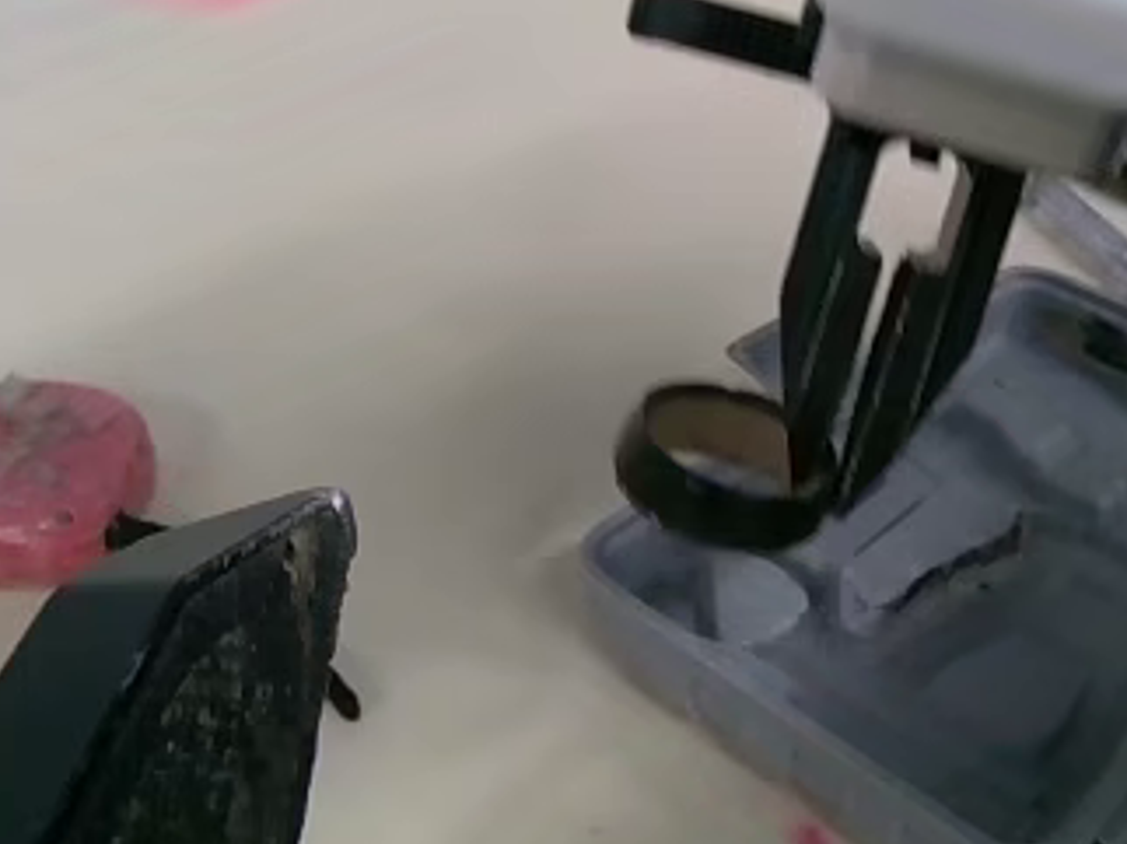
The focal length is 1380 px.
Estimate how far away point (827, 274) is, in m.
0.236
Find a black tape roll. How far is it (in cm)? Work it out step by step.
Pixel: (666, 485)
Edges: (617, 446), (833, 489)
Span in pixels = sqrt((833 - 617)^2 + (489 - 446)^2) = 220 px
Real span ≈ 4.2 cm
Depth = focal length * real span / span in pixels = 1380 * 4.2 / 220 = 26.3 cm
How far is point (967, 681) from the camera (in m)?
0.287
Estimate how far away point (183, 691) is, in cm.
7.1
